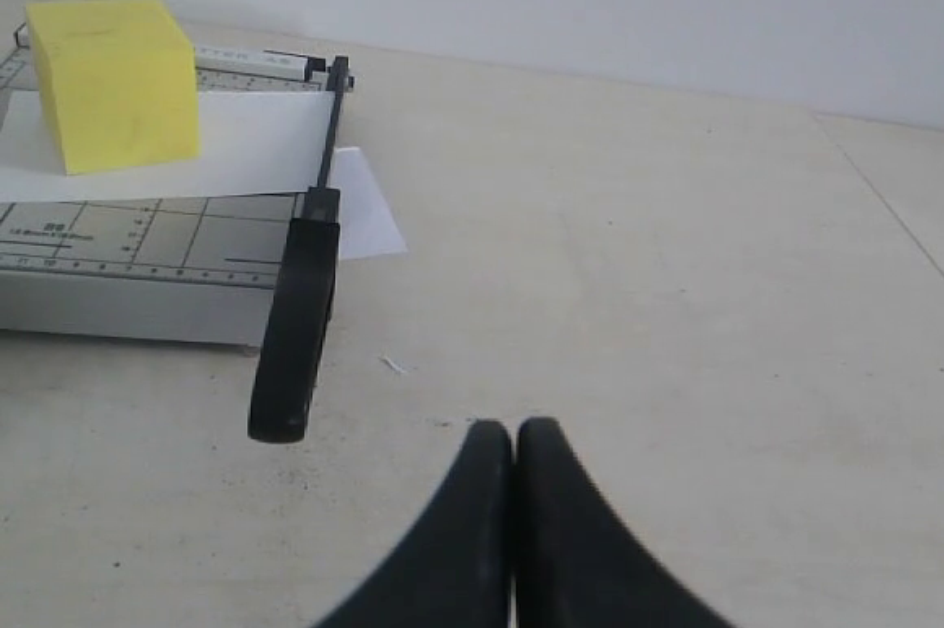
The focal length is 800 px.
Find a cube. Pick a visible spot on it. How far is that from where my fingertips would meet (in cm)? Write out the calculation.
Where the fingertips would meet: pixel (514, 473), depth ≈ 12.0 cm
Cube: pixel (114, 59), depth ≈ 36.7 cm
Forward = object depth − fingertip depth = 36.7 − 12.0 = 24.7 cm
Right of the fingertips ≈ -18.2 cm
Down from the fingertips ≈ -12.3 cm
Straight-line distance = √(forward² + right² + down²) = √(24.7² + (-18.2)² + (-12.3)²) = 33.1 cm
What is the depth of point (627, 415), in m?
0.375
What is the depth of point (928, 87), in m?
0.720
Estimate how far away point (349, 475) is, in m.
0.321
